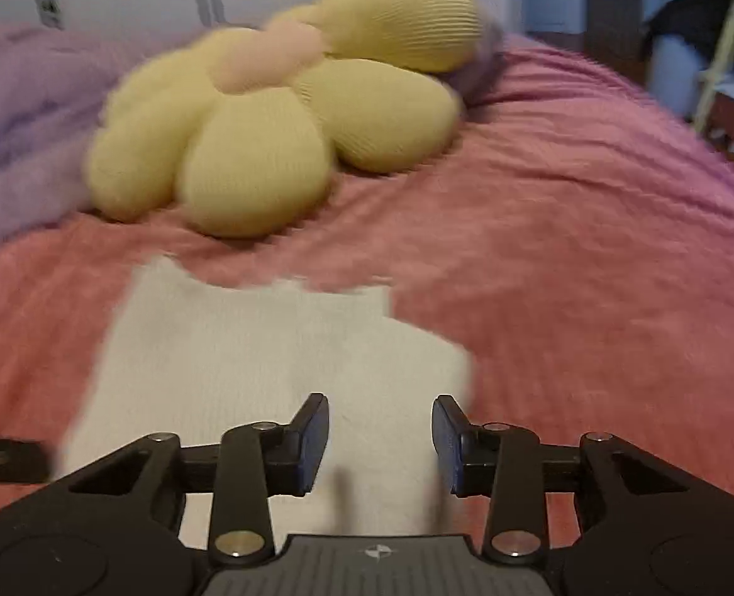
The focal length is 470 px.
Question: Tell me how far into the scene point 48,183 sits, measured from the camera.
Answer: About 20.6 in from the camera.

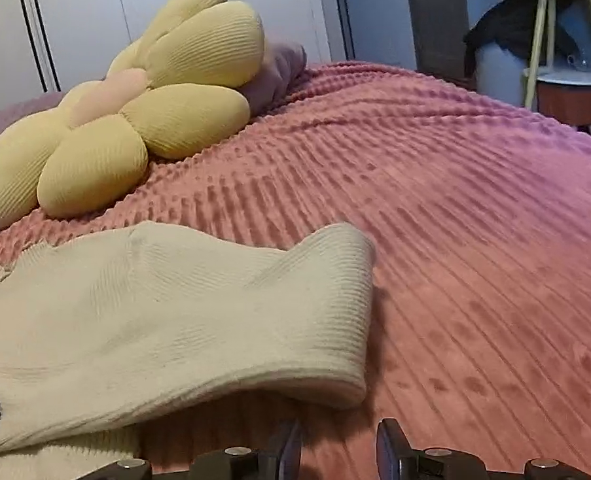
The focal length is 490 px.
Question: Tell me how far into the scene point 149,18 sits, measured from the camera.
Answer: About 74.9 in from the camera.

